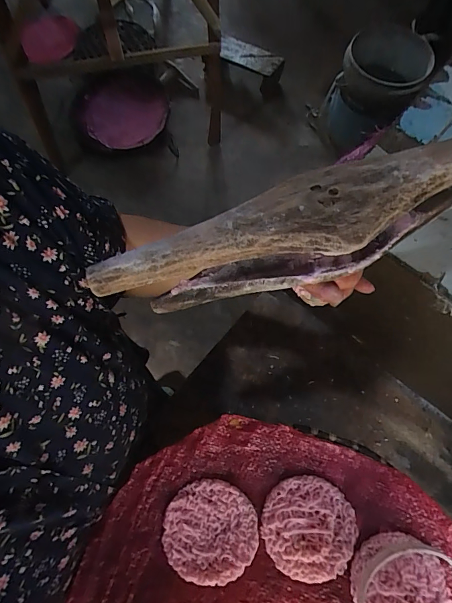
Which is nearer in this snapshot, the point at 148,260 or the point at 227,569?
the point at 148,260

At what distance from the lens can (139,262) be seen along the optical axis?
0.239 meters

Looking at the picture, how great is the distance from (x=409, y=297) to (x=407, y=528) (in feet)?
0.718

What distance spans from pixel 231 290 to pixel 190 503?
19.6 centimetres

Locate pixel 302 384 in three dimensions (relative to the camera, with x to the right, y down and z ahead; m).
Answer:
(0.117, 0.127, 0.578)

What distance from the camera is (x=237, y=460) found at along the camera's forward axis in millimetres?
342

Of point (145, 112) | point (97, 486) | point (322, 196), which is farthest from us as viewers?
point (145, 112)

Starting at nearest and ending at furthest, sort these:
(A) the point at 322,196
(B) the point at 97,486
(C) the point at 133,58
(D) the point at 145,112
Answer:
(A) the point at 322,196 < (B) the point at 97,486 < (C) the point at 133,58 < (D) the point at 145,112

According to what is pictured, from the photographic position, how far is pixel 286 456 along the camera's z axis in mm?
343

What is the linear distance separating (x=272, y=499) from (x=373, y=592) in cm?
10.3

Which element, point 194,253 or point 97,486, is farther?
point 97,486

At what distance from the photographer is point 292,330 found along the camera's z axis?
1.964 feet

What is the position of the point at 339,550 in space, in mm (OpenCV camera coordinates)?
(96, 210, 319)

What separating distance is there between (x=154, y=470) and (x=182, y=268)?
197 millimetres

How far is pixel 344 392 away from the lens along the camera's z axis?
574 millimetres

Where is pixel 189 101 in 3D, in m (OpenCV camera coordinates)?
(-0.160, -0.874, 1.645)

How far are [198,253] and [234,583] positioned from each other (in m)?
0.276

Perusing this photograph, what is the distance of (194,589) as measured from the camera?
0.311 metres

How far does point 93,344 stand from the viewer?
286 mm

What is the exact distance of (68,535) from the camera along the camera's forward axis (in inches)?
11.21

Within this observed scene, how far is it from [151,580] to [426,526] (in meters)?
0.238

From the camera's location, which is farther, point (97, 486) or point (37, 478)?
point (97, 486)

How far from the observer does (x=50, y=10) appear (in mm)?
1812
